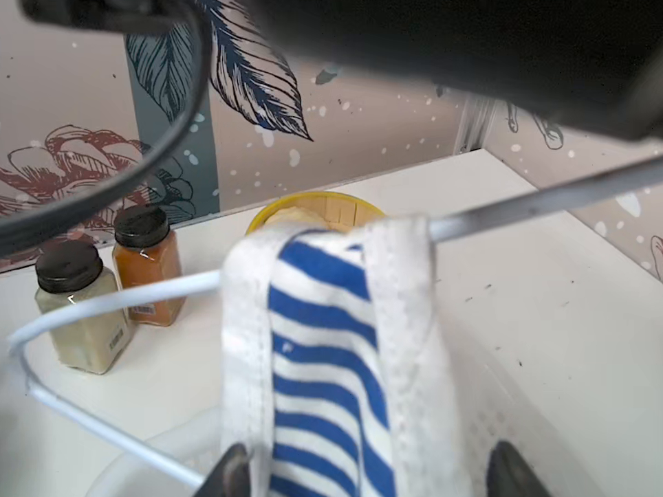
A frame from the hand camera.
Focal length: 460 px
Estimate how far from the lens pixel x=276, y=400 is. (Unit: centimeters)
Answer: about 9.6 cm
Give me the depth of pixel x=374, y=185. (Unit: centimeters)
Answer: about 66.8 cm
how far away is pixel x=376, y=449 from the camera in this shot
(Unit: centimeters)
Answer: about 8.1 cm
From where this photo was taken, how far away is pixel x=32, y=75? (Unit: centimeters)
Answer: about 47.3 cm
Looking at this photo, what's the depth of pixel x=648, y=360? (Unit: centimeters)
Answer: about 47.9 cm
